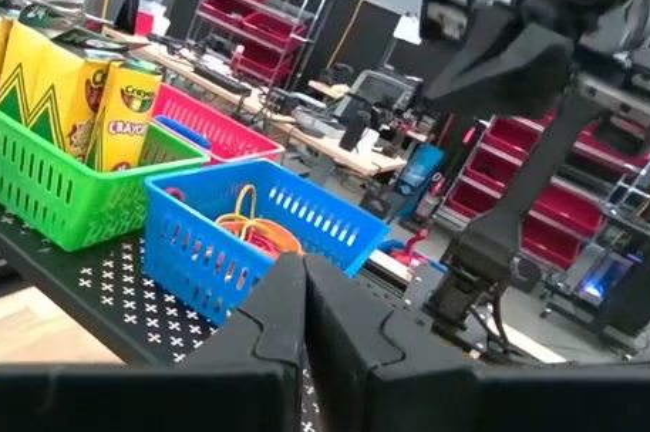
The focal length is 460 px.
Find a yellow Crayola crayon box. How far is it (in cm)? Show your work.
Pixel: (135, 74)
Edges: (100, 110), (146, 123)
Size in the image = √((146 − 100)² + (123 − 110)²) = 48 px
Actual size ≈ 2.8 cm
Distance from the camera = focal length × actual size / size in the image = 460 × 2.8 / 48 = 26.8 cm
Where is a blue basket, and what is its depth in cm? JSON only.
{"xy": [202, 263], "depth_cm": 23.2}
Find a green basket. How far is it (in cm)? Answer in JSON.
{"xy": [81, 205], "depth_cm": 23.1}
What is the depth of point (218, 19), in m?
4.79
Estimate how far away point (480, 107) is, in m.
0.29
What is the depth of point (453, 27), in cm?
34.4
